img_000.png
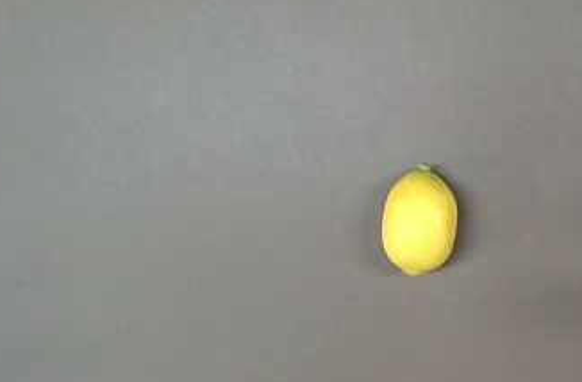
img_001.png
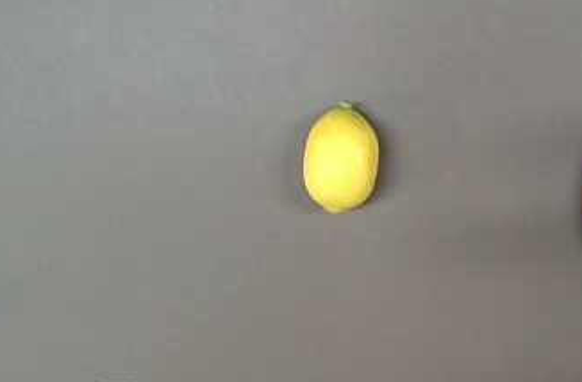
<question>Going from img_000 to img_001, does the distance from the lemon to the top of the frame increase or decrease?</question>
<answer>decrease</answer>
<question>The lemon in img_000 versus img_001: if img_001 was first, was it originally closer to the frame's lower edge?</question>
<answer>no</answer>
